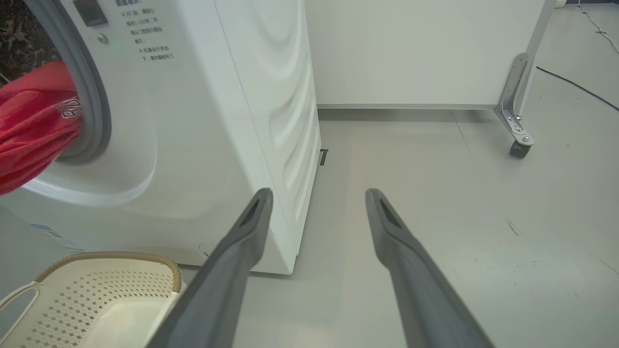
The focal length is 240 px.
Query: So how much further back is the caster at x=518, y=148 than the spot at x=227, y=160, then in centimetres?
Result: 35.7 cm
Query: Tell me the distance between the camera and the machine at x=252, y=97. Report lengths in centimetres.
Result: 26.7 cm
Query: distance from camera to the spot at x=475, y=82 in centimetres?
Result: 66.8 cm
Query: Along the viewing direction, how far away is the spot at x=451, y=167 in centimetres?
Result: 62.7 cm
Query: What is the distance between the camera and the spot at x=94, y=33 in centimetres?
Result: 19.2 cm
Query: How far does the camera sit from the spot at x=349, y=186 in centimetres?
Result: 61.9 cm
